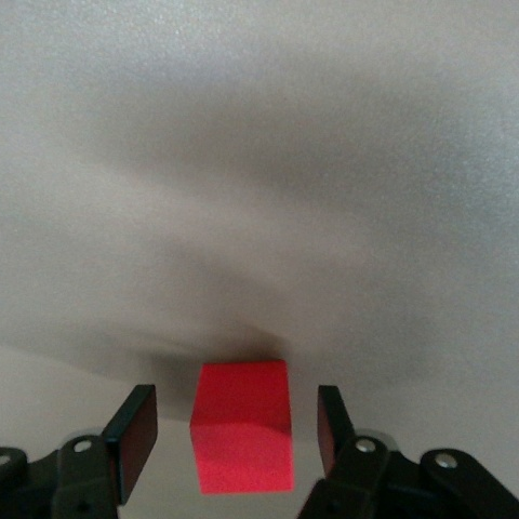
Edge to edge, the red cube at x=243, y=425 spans 34 mm.
